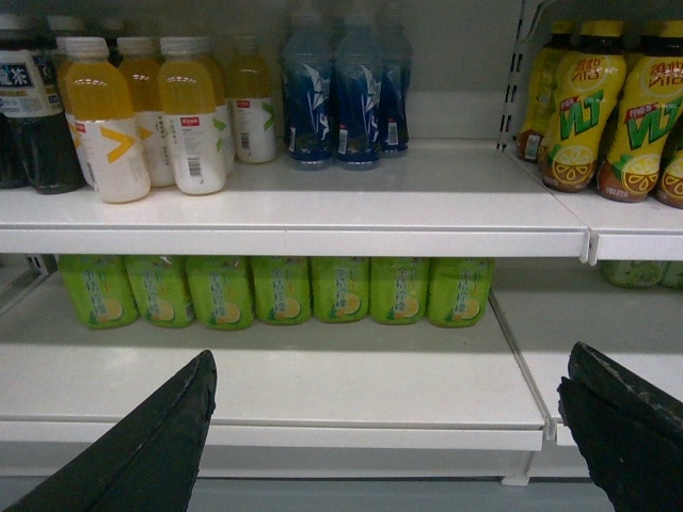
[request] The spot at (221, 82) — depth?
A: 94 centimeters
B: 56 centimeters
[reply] B: 56 centimeters
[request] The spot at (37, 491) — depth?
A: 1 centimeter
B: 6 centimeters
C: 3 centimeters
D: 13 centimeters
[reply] B: 6 centimeters
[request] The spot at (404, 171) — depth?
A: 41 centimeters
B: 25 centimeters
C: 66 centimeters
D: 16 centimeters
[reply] C: 66 centimeters
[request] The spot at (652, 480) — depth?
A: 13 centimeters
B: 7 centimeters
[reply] B: 7 centimeters
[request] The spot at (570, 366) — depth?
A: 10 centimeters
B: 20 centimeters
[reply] A: 10 centimeters
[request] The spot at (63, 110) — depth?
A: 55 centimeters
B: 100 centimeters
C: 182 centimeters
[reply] A: 55 centimeters
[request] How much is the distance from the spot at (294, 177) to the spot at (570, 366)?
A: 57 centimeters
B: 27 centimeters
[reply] A: 57 centimeters
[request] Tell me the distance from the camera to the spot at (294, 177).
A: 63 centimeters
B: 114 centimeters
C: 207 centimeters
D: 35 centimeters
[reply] A: 63 centimeters
